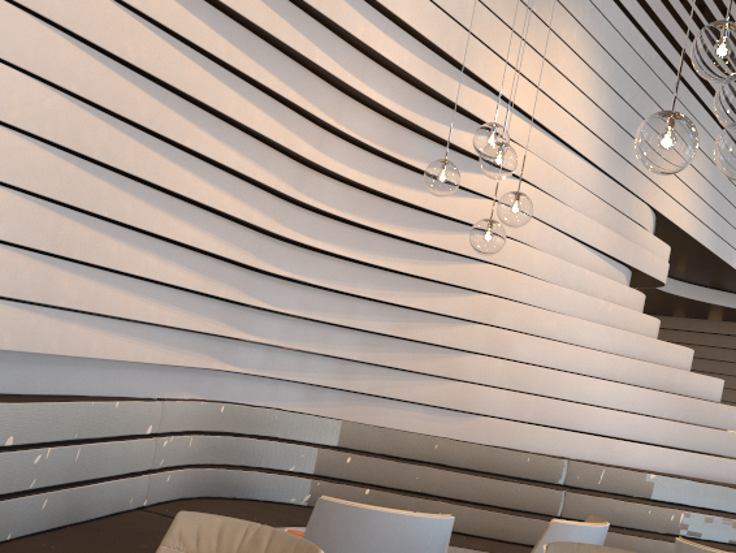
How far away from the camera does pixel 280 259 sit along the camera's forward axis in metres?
5.94

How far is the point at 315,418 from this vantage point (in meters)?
6.65

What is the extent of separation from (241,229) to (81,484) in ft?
4.70

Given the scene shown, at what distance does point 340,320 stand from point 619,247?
9.25 feet

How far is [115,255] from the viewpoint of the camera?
455cm

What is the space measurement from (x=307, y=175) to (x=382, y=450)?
73.0 inches

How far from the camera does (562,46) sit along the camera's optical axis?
283 inches

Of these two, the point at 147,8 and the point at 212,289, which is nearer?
the point at 147,8

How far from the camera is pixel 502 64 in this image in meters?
6.53

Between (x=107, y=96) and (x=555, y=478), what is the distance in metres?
3.89

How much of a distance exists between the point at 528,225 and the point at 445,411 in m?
1.27

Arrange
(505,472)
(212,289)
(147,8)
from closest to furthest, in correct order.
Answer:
(147,8) → (212,289) → (505,472)

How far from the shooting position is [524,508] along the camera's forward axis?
22.1ft

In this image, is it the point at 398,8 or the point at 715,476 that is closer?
the point at 398,8

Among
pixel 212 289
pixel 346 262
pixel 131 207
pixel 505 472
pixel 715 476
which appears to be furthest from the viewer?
pixel 715 476

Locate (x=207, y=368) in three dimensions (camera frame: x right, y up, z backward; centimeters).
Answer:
(-87, -51, -627)

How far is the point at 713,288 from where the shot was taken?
13.7 metres

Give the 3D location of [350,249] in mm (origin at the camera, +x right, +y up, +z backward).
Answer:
(-93, 142, -6268)

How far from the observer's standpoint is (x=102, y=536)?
4.65 metres

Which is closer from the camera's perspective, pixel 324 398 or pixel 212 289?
pixel 212 289

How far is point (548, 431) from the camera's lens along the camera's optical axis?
7008 millimetres

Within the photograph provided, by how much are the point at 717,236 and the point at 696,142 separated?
8.18 meters

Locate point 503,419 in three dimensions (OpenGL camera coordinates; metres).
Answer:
(0.85, -0.89, -7.10)
